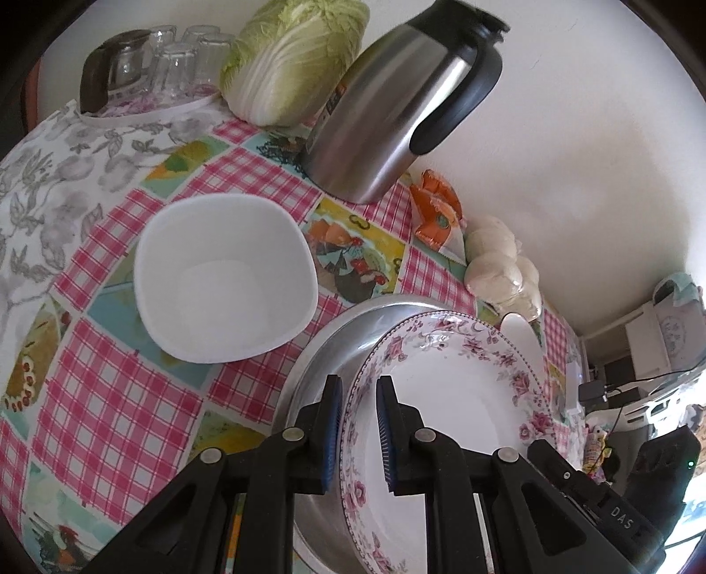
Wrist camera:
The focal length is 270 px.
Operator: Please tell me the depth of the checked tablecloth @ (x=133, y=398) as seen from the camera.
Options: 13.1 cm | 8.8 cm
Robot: 13.1 cm
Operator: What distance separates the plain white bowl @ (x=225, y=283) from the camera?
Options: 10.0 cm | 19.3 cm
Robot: 19.3 cm
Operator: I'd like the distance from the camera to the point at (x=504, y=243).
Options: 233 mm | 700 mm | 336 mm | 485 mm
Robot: 336 mm
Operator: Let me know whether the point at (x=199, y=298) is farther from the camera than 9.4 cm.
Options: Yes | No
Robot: Yes
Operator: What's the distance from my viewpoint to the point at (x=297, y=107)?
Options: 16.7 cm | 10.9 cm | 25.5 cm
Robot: 25.5 cm
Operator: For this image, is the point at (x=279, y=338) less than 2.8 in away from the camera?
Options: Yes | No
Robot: No
